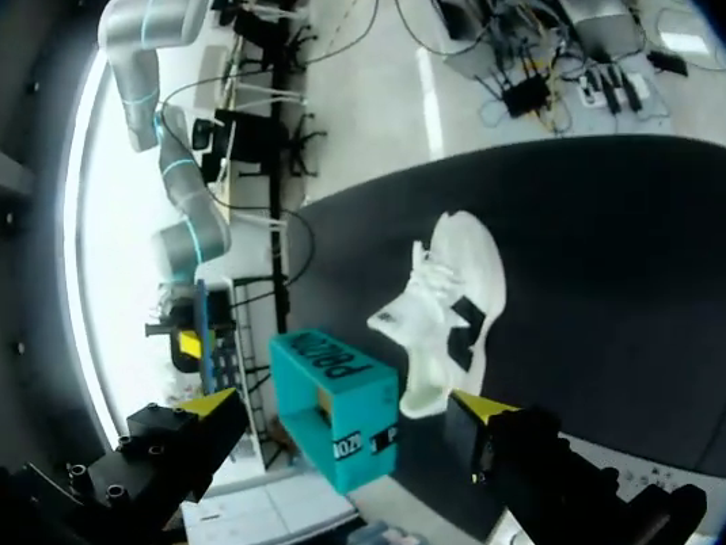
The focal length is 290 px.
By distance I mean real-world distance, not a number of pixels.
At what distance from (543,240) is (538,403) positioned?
21.6cm

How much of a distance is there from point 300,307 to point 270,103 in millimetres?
3248

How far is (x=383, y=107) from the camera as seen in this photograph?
5.357 feet

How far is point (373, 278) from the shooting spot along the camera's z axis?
1.982ft

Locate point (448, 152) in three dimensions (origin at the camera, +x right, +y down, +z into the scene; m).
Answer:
(0.412, -0.576, 1.246)

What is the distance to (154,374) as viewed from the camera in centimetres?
247.4

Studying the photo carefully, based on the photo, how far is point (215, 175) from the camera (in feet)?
8.379

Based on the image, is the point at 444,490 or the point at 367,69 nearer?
the point at 444,490

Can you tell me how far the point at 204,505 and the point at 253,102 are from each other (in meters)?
4.523

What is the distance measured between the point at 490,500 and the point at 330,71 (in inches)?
113.46

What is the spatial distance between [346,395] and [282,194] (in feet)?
9.876

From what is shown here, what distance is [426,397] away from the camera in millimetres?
373

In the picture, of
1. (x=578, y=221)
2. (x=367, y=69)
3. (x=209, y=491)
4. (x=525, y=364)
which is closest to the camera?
(x=578, y=221)

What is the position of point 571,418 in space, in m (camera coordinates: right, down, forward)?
(0.274, 0.182, 0.261)

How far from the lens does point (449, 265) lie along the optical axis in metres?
0.356

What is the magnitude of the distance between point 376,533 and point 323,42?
15.116 ft

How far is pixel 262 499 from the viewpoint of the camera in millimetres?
2295

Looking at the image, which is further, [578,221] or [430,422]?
[430,422]

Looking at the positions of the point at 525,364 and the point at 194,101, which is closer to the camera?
the point at 525,364

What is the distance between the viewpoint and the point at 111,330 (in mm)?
2179

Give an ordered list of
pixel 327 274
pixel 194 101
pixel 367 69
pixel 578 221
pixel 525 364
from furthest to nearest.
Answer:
1. pixel 194 101
2. pixel 367 69
3. pixel 327 274
4. pixel 525 364
5. pixel 578 221

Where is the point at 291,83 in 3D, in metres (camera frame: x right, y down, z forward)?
(-0.821, -2.292, 2.822)

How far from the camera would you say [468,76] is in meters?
0.900
